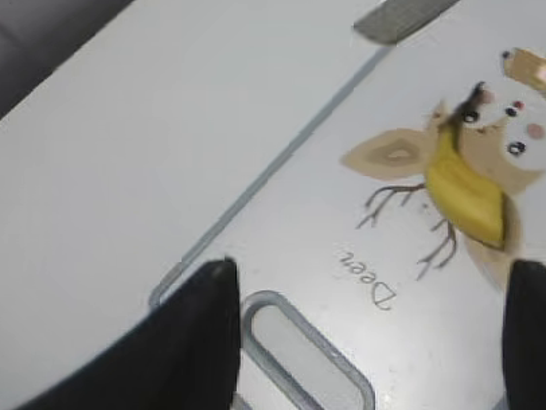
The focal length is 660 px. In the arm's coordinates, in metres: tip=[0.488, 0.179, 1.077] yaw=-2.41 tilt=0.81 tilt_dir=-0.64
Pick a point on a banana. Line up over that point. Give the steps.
Banana: pixel (468, 198)
Where the gripper would land: (465, 401)
Offset right in the image ≈ 0.011 m
Offset up in the image ≈ 0.111 m
Image right, in the arm's axes = (cos(yaw), sin(yaw)) = (cos(-2.41), sin(-2.41)) = (-0.744, -0.668)
Image up, in the arm's axes = (-sin(yaw), cos(yaw)) = (0.668, -0.744)
Move = offset right × image right + offset up × image up = 0.011 × (-0.744, -0.668) + 0.111 × (0.668, -0.744) = (0.066, -0.090) m
Target = tip + move = (0.488, 0.179) + (0.066, -0.090) = (0.554, 0.089) m
Distance to move = √(0.066² + (-0.090)²) = 0.112 m
Lined up to begin with (within 0.02 m)? 0.112 ≥ 0.02, so no
